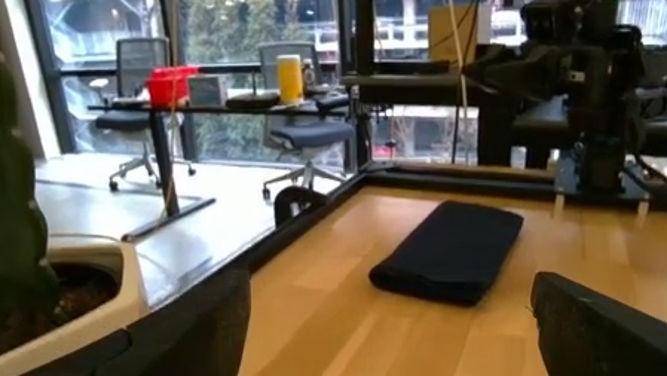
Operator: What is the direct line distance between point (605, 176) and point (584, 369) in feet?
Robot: roughly 2.2 feet
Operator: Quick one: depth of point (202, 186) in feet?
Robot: roughly 12.1 feet
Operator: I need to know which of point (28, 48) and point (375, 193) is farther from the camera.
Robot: point (28, 48)
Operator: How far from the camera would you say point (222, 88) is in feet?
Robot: roughly 7.8 feet
